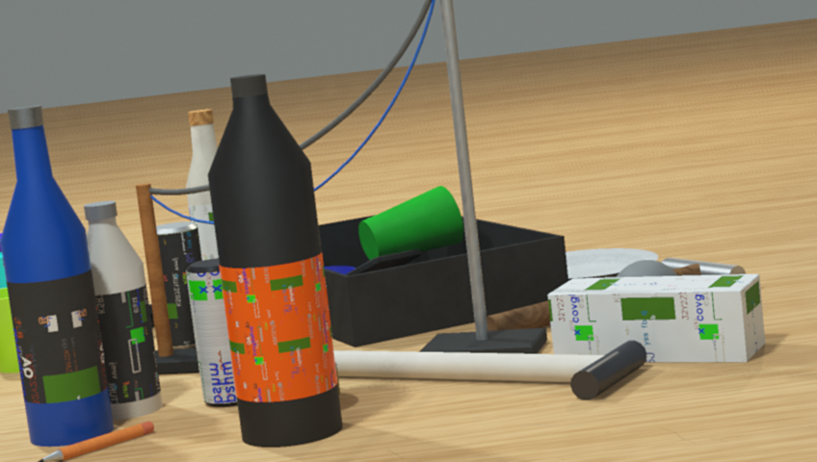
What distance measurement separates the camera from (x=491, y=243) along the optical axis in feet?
6.896

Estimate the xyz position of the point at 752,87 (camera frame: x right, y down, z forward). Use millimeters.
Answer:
(804, -336, 4164)

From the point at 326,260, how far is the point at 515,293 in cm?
38.1

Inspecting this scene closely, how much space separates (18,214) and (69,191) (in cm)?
206.5

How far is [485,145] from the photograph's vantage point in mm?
3577

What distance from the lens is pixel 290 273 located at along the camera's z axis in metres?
1.485

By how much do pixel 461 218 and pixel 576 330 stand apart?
452mm

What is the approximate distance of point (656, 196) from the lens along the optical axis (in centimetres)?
265.3

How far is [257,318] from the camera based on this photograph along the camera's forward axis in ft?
4.883

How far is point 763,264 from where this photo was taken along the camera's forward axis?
6.739 ft

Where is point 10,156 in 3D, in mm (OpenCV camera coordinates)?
(-1016, -190, 4546)

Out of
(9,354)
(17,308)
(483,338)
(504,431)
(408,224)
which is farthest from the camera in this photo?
(408,224)

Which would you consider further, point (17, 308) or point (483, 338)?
point (483, 338)

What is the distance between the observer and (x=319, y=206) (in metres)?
2.963

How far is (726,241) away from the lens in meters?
2.226

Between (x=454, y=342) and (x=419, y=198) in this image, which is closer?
(x=454, y=342)

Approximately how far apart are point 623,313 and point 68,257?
0.508 m
